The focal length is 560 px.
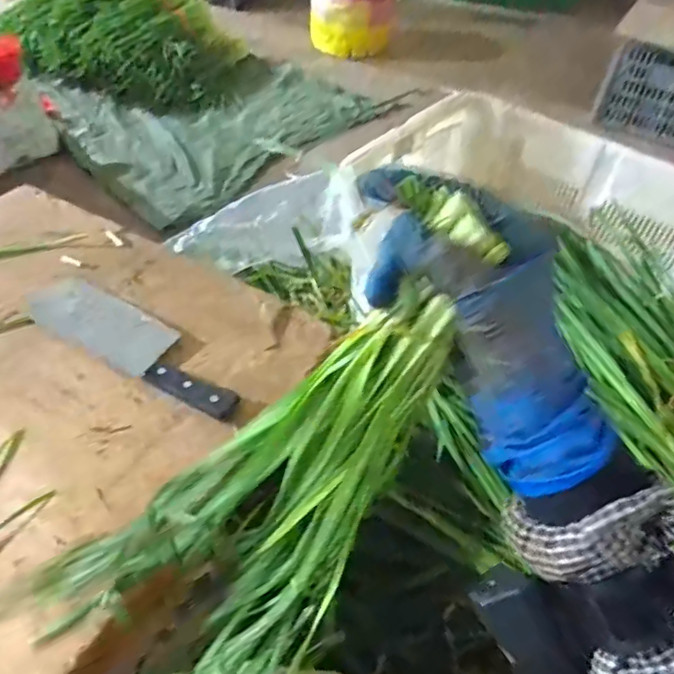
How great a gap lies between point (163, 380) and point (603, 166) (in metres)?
0.947

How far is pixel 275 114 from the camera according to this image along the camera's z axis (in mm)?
1772

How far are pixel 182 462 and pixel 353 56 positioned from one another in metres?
1.909

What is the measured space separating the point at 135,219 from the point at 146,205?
0.253 feet

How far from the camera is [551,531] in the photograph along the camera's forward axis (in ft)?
0.902

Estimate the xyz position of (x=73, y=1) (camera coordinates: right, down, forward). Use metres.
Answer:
(-0.795, -1.015, 1.684)

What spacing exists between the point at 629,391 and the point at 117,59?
1720 mm

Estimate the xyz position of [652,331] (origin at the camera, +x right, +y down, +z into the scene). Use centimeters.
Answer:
(35.8, -0.6, 63.2)

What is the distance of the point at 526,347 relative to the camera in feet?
0.840

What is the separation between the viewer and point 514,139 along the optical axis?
1.115 metres

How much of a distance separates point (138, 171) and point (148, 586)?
3.875 ft

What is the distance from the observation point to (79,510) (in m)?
0.463

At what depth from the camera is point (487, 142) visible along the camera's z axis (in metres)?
1.138

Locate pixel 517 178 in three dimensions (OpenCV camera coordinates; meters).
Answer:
(0.373, -0.327, 1.150)

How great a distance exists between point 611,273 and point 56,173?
136.1 cm

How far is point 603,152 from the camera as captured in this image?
106.5 cm

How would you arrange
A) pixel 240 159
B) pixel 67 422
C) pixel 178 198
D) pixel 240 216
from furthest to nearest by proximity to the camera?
pixel 240 159 → pixel 178 198 → pixel 240 216 → pixel 67 422

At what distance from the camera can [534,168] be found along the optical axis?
3.689ft

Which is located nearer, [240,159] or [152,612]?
[152,612]

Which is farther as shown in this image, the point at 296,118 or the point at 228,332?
the point at 296,118

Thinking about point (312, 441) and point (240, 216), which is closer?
point (312, 441)

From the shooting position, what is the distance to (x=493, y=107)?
43.57 inches

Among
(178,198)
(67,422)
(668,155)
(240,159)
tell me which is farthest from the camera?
(668,155)
